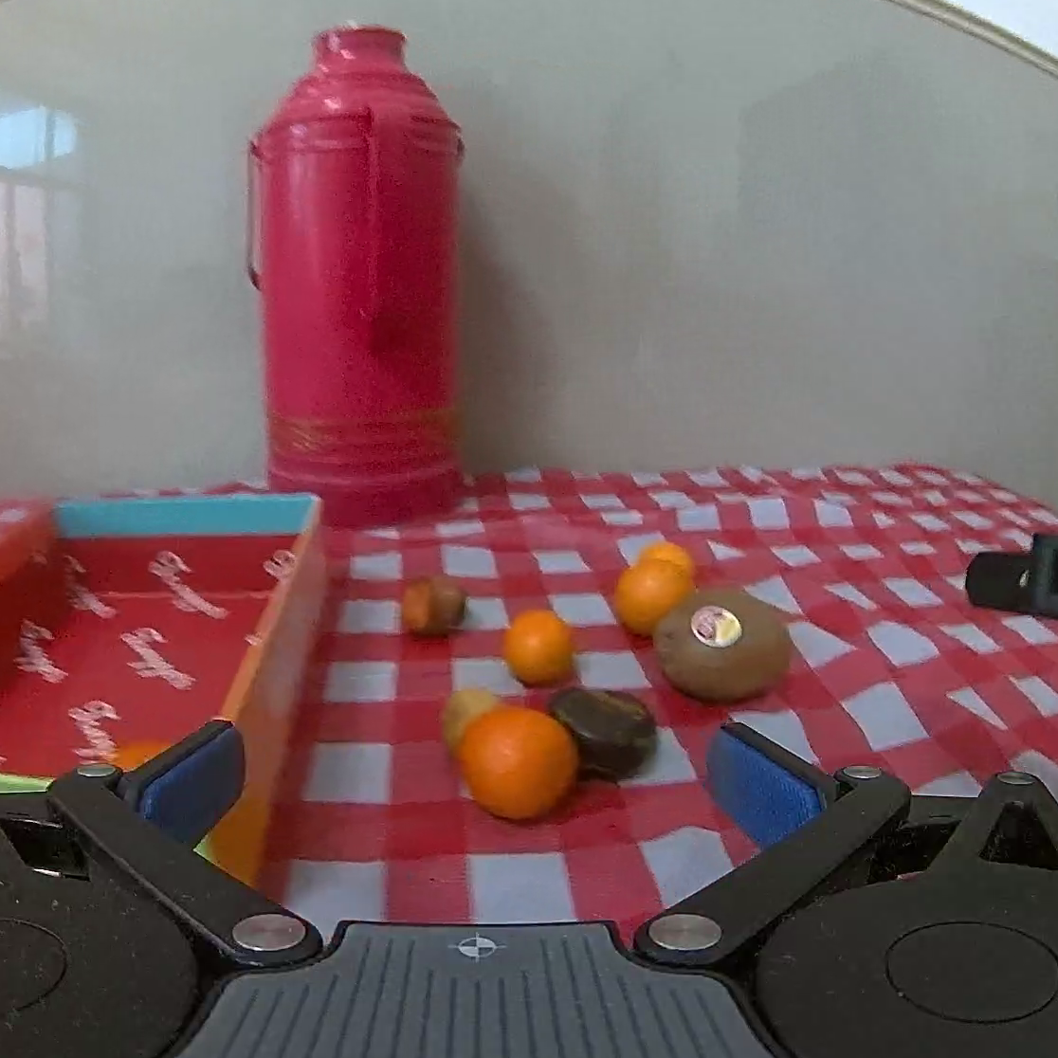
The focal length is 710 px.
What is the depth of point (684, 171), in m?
0.54
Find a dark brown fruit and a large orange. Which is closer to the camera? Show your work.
Dark brown fruit: at (722, 645), depth ~ 26.7 cm
Large orange: at (517, 760), depth ~ 20.9 cm
Depths: 20.9 < 26.7
Closer to the camera: large orange
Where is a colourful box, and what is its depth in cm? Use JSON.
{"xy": [53, 636], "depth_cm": 32.3}
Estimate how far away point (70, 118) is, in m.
0.47
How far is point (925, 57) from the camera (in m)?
0.49
